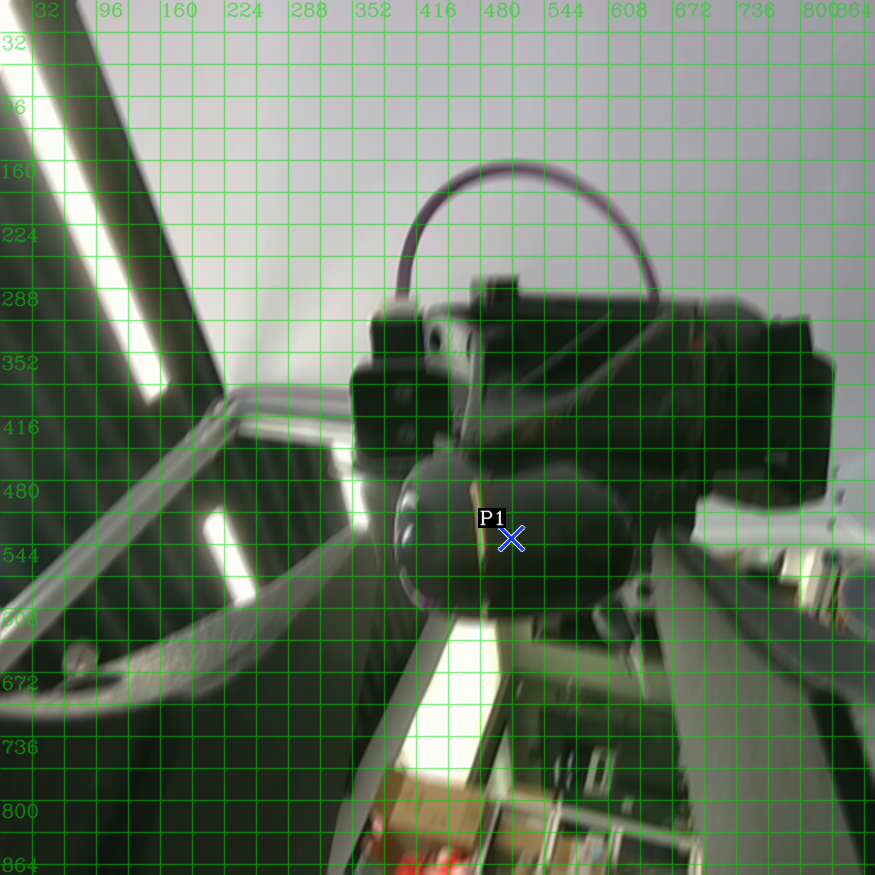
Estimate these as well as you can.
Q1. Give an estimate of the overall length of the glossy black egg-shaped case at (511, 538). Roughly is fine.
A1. around 0.04m

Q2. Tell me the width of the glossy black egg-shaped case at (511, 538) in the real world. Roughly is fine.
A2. around 0.03m

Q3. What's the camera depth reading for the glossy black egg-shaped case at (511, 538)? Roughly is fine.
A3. around 0.12m

